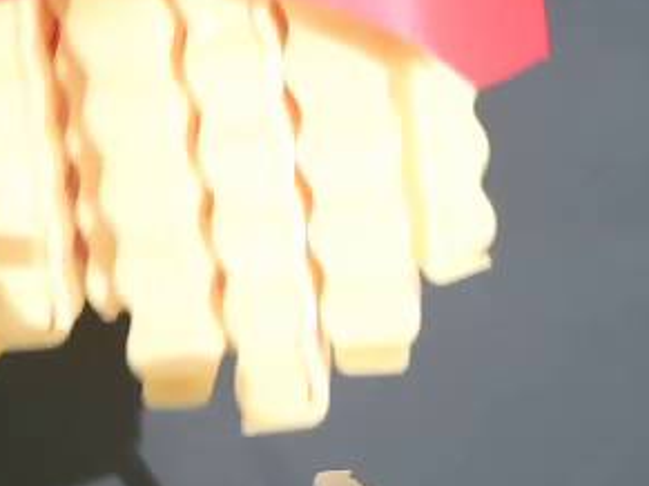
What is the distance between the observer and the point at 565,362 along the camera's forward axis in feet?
0.553

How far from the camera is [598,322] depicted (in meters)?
0.167

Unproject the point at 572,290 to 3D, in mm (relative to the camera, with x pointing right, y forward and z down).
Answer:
(34, 165, 7)

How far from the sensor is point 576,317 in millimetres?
166

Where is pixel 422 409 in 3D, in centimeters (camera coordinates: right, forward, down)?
(1.4, 16.9, 2.3)

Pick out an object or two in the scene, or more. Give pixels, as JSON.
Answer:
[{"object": "longest fry", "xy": [264, 257]}]

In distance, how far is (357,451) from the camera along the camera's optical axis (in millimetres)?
171

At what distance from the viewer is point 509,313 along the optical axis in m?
0.165

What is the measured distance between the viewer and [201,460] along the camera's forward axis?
0.163 m

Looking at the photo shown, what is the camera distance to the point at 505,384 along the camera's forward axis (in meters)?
0.169

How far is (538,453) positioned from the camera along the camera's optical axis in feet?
0.567
